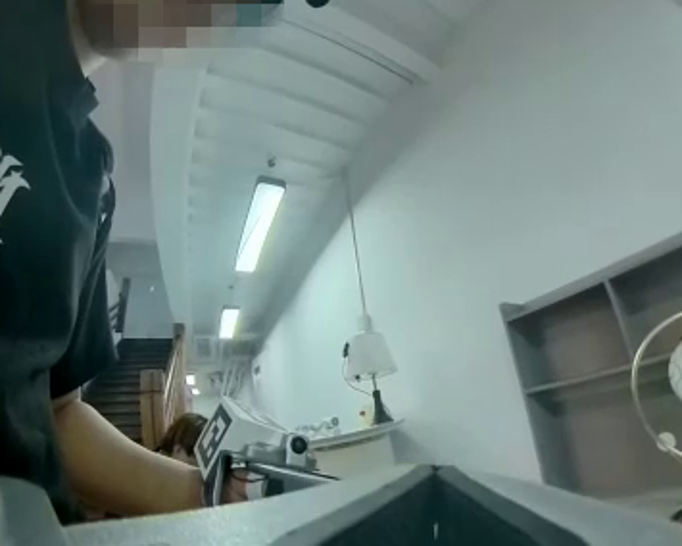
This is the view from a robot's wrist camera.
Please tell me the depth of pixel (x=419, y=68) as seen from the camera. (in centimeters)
~139.4 centimeters.
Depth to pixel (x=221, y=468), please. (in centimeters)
~21.9 centimeters.
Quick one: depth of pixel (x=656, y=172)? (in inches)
~18.3 inches.
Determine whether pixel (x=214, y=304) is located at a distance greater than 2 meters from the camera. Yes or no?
Yes.
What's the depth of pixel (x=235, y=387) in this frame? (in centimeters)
~547.9 centimeters.
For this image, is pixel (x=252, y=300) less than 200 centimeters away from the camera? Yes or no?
No.
